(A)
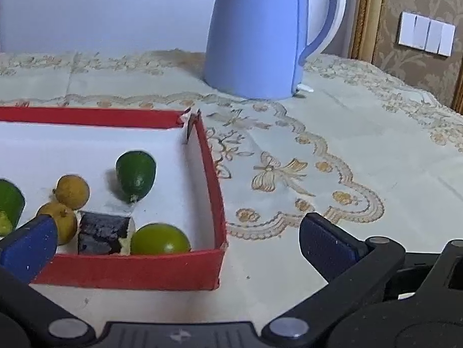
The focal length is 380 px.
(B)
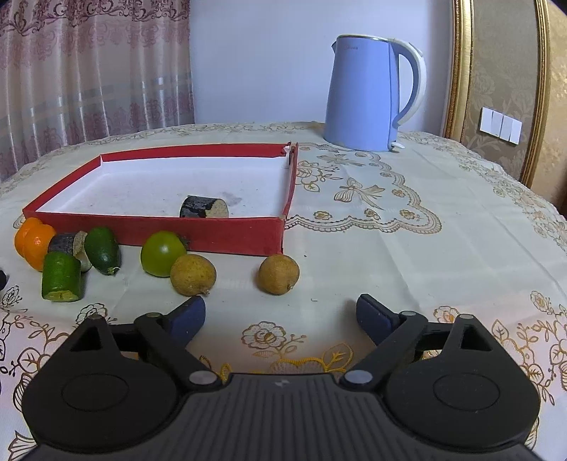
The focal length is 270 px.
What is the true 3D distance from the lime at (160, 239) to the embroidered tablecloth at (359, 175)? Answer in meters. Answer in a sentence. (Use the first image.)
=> Going straight from the lime at (160, 239) to the embroidered tablecloth at (359, 175) covers 0.238 m.
